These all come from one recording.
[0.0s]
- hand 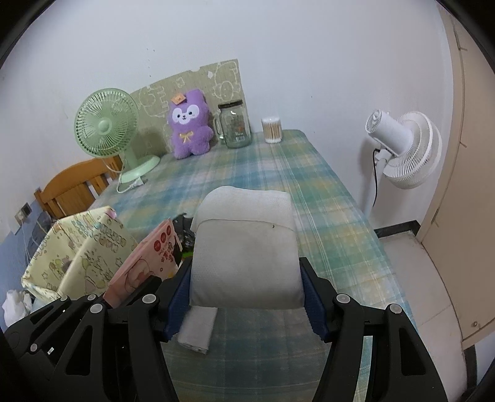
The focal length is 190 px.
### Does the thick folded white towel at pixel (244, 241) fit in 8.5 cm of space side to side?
yes

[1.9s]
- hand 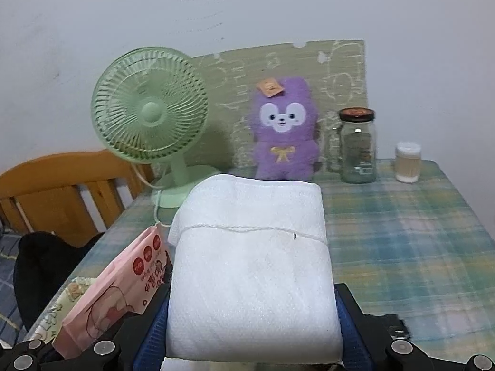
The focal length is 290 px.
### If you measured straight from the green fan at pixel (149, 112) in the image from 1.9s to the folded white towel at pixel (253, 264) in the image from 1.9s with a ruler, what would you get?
around 41.5 cm

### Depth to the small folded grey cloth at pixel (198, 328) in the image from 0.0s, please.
around 16.2 cm

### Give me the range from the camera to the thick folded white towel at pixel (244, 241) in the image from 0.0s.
around 11.3 cm

